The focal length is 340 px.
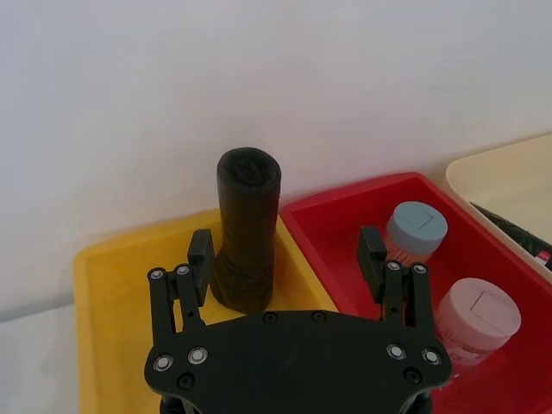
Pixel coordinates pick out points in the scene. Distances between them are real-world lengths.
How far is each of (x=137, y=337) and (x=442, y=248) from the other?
1.078 ft

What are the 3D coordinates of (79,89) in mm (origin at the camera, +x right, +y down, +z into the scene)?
(-128, -78, 220)

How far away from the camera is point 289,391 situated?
0.319 ft

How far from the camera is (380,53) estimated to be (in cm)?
28.6

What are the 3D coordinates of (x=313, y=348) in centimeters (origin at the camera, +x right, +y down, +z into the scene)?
(1.2, 4.5, 10.8)

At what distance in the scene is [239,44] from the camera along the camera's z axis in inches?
9.35

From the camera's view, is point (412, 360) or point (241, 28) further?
point (241, 28)

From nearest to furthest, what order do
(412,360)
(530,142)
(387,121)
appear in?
(412,360) → (387,121) → (530,142)

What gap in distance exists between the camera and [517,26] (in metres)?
0.328

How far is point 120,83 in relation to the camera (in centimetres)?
22.7

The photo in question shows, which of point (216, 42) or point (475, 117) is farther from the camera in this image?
point (475, 117)

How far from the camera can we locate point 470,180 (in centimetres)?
44.8

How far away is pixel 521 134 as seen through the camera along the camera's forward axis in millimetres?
463

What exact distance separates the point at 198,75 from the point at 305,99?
9.3 cm

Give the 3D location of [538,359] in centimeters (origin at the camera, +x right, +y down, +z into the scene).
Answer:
(23.4, 13.5, 29.9)

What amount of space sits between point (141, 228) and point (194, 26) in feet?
0.597

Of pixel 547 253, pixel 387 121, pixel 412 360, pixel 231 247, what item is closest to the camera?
pixel 412 360

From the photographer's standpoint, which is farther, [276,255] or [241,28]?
[276,255]

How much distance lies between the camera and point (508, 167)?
47.4 centimetres

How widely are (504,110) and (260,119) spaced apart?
321 mm

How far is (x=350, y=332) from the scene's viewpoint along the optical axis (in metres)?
0.114

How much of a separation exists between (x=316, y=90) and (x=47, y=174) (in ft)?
0.722

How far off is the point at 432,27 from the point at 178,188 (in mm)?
262
